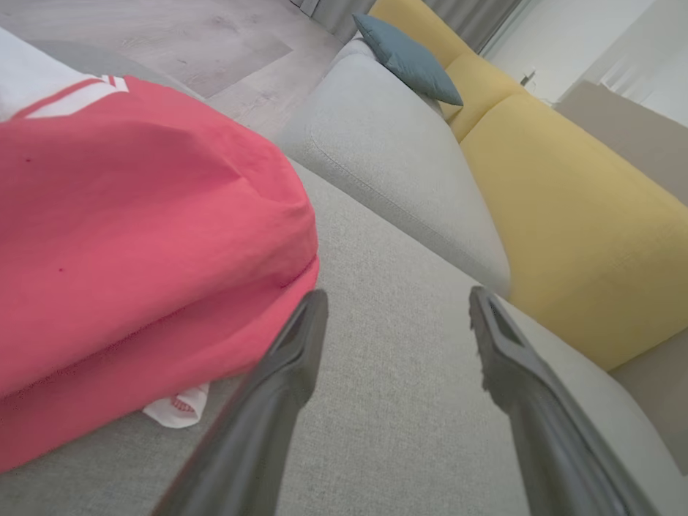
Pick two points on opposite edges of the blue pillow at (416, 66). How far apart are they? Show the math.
Real span ≈ 64.8 cm
Endpoints: (353, 14), (462, 105)
Apparent span = √((462 − 353)² + (105 − 14)²) = 142 px
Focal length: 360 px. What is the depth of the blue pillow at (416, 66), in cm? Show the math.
Depth = focal length × real span / apparent span = 360 × 64.8 / 142 = 164.3 cm
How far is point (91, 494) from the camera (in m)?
0.138
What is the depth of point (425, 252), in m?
0.490
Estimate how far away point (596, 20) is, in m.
1.826
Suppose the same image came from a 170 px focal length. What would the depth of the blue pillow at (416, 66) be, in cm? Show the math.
Depth = focal length × real span / apparent span = 170 × 64.8 / 142 = 77.6 cm
